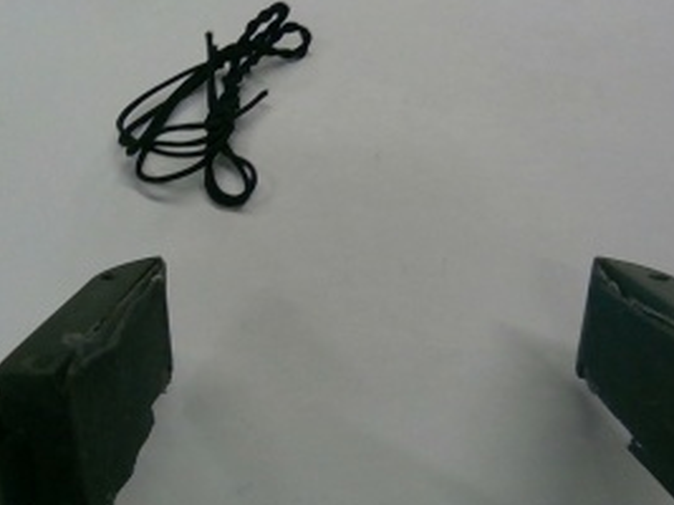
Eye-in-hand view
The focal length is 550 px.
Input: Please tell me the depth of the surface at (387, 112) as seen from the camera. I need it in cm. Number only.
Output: 15.5
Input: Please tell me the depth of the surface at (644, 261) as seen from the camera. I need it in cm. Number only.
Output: 12.8
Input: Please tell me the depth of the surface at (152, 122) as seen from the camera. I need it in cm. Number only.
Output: 15.1
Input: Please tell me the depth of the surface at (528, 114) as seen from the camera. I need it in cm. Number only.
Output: 15.4
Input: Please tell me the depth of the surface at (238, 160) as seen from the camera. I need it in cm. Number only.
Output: 14.1
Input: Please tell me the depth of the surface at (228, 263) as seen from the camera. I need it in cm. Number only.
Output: 12.8
